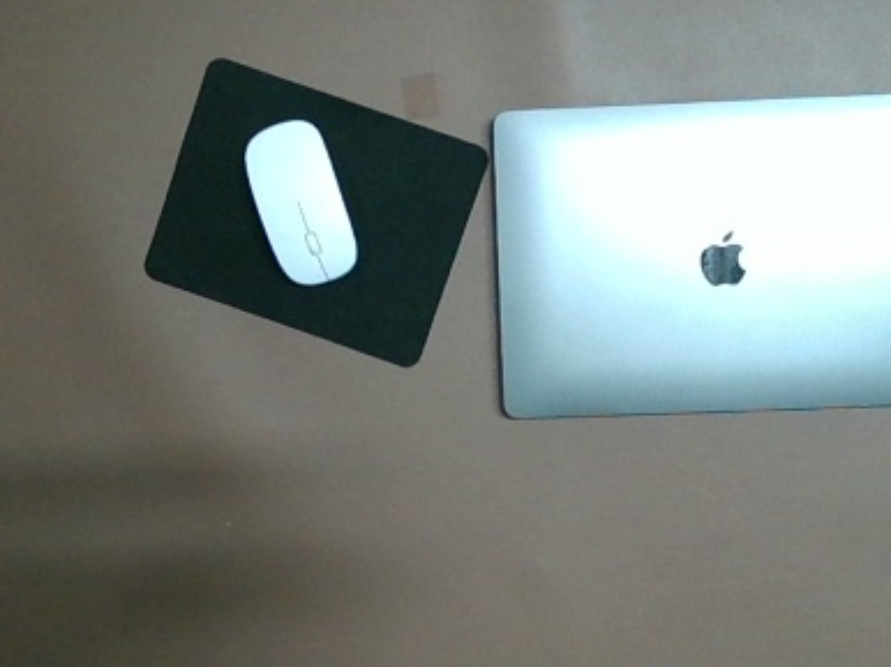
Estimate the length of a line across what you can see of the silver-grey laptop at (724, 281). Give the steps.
Actual size ≈ 20.9 cm
Edge pixels: (718, 103), (730, 410)
Size in pixels = sqrt((730 - 718)^2 + (410 - 103)^2) = 307 px
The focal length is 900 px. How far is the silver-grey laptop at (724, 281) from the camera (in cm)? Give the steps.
Depth = focal length * actual size / size in pixels = 900 * 20.9 / 307 = 61.3 cm
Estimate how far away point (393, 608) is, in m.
0.652
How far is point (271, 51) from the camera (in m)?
0.618
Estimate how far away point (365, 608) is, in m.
0.653
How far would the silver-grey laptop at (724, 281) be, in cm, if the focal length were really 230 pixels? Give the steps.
Depth = focal length * actual size / size in pixels = 230 * 20.9 / 307 = 15.7 cm
